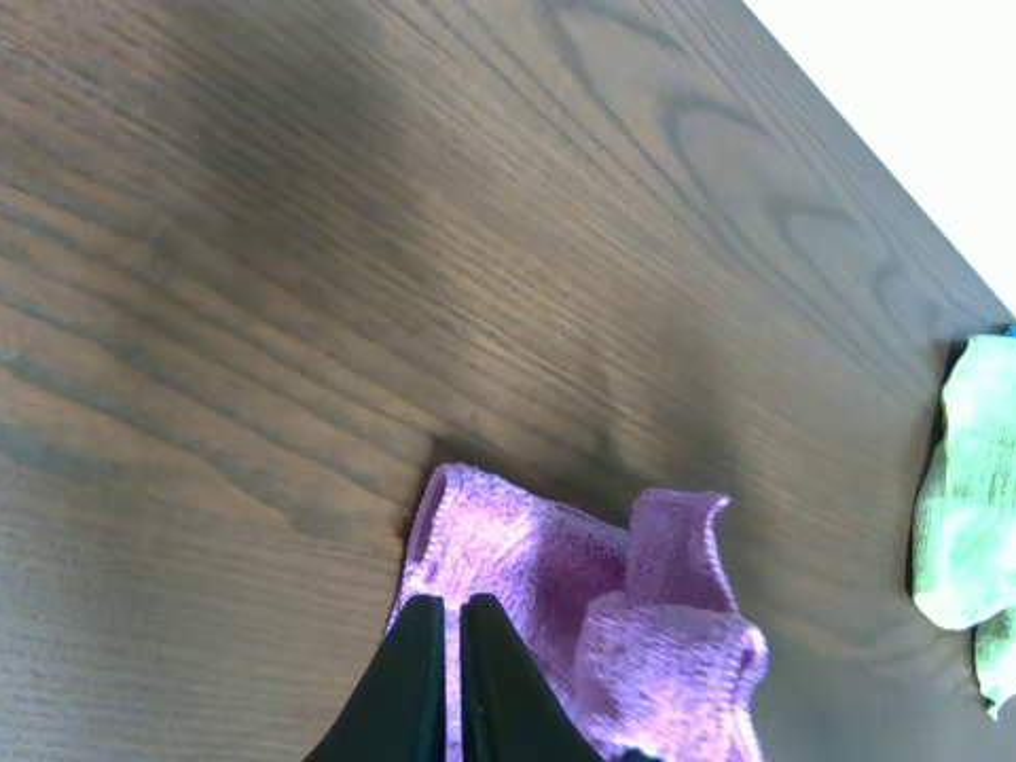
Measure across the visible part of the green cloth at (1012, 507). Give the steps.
True span ~ 29.2 cm
Edge pixels: (1012, 339), (1012, 695)
Apparent span = 695 - 339 = 356 px
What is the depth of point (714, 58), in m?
0.377
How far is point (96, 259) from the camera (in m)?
0.195
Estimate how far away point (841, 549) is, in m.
0.435
